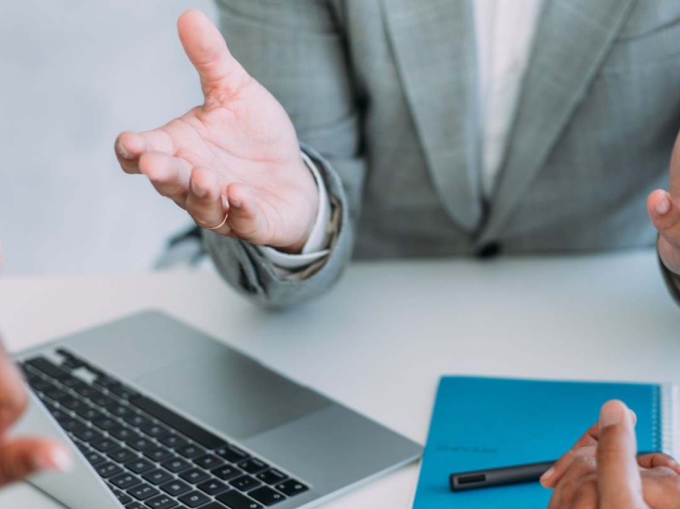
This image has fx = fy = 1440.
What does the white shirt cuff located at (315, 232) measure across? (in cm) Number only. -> 7.9
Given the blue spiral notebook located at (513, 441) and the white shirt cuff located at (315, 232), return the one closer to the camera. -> blue spiral notebook
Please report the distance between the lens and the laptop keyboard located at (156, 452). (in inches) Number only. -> 40.9
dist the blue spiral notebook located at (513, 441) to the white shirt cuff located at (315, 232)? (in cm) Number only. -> 28.3
